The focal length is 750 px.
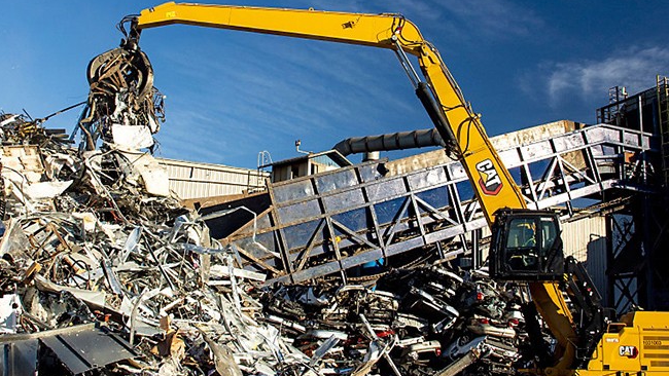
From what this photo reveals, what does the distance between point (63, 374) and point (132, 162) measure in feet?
17.5

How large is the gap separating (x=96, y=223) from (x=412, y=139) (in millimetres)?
10513

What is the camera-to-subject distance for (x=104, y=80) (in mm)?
12045

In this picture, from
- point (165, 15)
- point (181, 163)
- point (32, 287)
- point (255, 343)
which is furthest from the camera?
point (181, 163)

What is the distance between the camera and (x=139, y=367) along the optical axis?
681 centimetres

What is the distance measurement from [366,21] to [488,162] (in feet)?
9.00

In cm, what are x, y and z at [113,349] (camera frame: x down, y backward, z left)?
(146, -671, 199)

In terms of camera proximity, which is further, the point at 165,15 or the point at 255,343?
the point at 165,15

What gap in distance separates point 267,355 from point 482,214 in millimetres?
7275

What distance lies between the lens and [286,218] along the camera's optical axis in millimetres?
12914

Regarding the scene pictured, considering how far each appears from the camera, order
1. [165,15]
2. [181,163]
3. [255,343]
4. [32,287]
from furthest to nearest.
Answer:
[181,163] → [165,15] → [255,343] → [32,287]

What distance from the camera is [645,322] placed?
981 centimetres

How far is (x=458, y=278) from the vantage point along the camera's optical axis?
13.1m

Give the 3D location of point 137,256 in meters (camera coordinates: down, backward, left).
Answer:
(0.85, -9.27, 2.45)

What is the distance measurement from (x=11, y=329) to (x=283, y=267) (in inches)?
249

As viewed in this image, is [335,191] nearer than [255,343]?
No

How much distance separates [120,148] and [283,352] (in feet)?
14.7

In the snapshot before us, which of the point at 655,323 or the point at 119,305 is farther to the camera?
the point at 655,323

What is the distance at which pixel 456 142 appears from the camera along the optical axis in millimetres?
10258

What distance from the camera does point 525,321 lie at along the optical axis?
11.2 m

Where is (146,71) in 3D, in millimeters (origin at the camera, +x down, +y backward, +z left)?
(-1944, -12365, 3125)

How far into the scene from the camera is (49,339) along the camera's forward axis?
257 inches

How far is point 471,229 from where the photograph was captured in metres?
14.3
